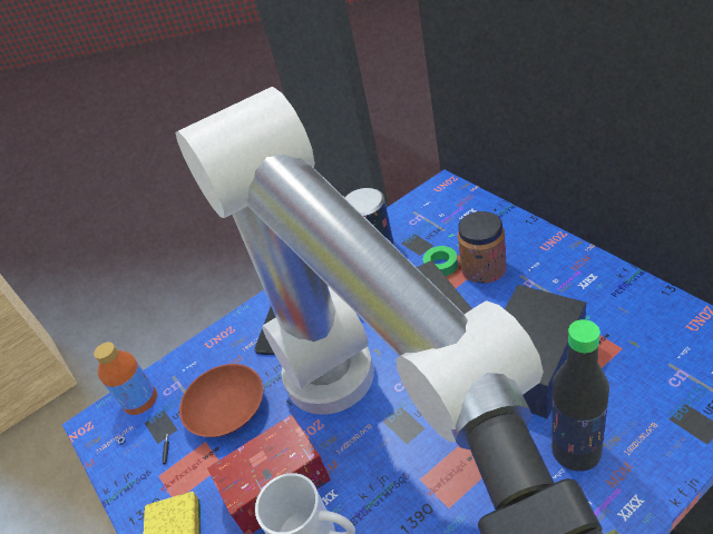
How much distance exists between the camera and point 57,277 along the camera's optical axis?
241.9 cm

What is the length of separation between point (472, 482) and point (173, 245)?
6.061 feet

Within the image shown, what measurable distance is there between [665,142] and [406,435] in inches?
20.27

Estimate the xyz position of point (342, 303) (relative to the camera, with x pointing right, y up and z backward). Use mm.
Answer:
(-19, -49, -878)

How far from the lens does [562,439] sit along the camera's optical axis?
763 mm

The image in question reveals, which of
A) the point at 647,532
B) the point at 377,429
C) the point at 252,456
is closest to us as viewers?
the point at 647,532

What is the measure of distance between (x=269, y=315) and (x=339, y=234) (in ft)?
1.519

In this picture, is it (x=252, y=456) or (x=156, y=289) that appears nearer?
(x=252, y=456)

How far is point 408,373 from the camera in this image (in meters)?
0.666

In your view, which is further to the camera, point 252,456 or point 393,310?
point 252,456

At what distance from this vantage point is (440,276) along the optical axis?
102.1 centimetres

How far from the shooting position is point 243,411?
95.5 centimetres

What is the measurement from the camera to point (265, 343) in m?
1.038

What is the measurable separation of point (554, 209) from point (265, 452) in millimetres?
620

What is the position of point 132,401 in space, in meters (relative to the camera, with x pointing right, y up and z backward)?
(-0.337, -0.202, -0.972)

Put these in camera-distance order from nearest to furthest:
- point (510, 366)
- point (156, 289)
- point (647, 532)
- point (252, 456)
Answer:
point (510, 366) → point (647, 532) → point (252, 456) → point (156, 289)

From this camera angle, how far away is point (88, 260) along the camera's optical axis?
2.456 m

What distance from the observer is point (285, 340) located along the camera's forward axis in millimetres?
851

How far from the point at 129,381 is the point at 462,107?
71.1cm

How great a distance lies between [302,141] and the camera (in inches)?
26.50

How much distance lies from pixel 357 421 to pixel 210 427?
21.8cm

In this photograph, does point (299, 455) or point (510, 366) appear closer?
point (510, 366)

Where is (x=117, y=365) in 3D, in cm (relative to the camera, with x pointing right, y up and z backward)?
(-34.6, -14.3, -93.6)
